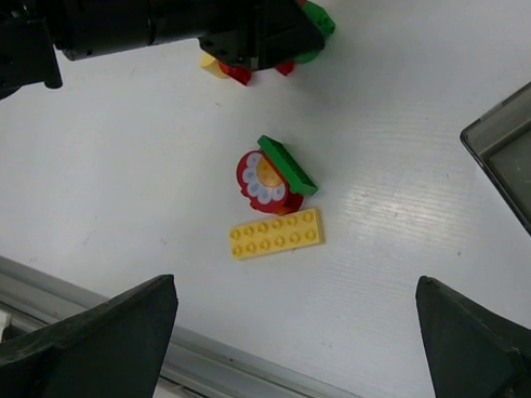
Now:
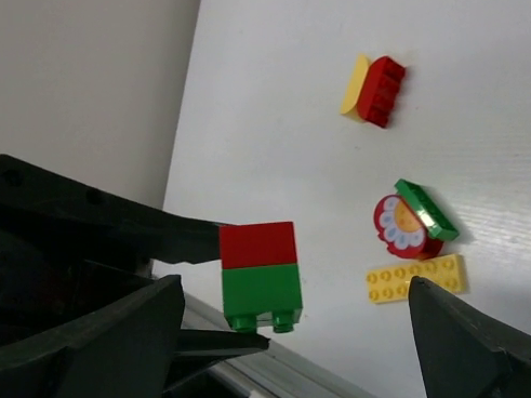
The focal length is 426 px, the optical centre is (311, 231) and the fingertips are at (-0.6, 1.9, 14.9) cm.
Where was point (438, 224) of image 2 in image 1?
[299, 180]
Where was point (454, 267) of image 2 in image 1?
[313, 220]
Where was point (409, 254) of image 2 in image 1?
[271, 209]
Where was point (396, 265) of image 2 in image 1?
[259, 220]
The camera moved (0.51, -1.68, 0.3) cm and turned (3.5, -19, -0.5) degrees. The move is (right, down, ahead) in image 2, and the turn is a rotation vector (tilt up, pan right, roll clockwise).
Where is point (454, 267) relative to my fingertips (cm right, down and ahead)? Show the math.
Match in image 1: (313, 220)
Lens distortion: small
Without the rotation = (313, 220) rotated by (-3.5, 19, 0.5) degrees = (460, 247)
Shift in y = 247 - 267 = -20 px
Pixels from centre = 247 - 231 = 16 px
Depth = (focal length * move down - pixels from centre * move ahead) / shift = (426 * (-1.68) - 16 * 0.3) / (-20) = (-715.68 - 4.8) / (-20) = -720.48 / (-20) = 36.0 cm
Right of the camera = (x - centre x) * depth / focal length = (454 - 311) * 36.0 / 426 = 12.1 cm
Down from the camera = (y - centre y) * depth / focal length = (267 - 231) * 36.0 / 426 = 3.0 cm
From the fingertips = (right, down, depth) - fingertips = (12.1, 3.0, 36.0) - (-0.6, 1.9, 14.9) = (12.7, 1.1, 21.1) cm
Between the fingers? no
